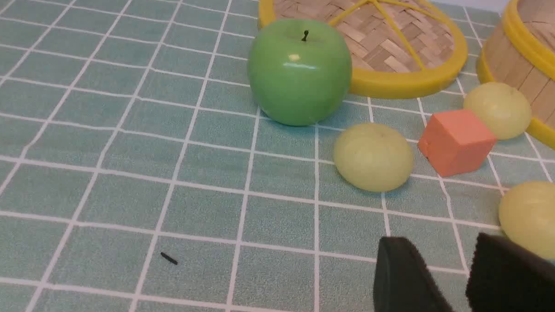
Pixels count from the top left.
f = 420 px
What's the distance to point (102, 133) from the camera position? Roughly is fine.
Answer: 30 cm.
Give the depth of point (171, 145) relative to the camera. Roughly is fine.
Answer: 30 cm.
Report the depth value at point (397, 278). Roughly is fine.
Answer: 9 cm.
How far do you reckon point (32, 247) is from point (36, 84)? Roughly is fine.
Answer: 15 cm.
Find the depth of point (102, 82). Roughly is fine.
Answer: 33 cm.
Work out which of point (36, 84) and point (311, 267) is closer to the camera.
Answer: Point (311, 267).
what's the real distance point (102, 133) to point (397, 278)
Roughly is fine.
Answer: 25 cm.
